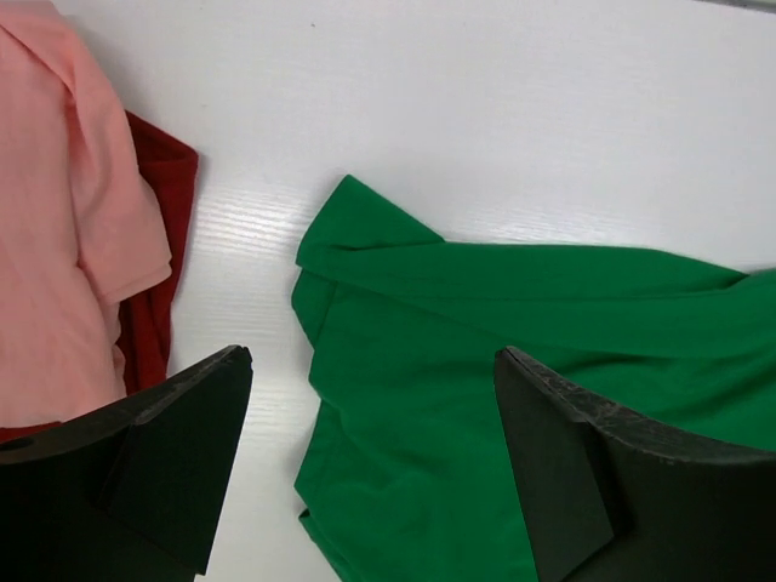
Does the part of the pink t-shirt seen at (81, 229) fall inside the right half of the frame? no
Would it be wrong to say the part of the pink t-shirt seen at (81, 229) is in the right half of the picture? yes
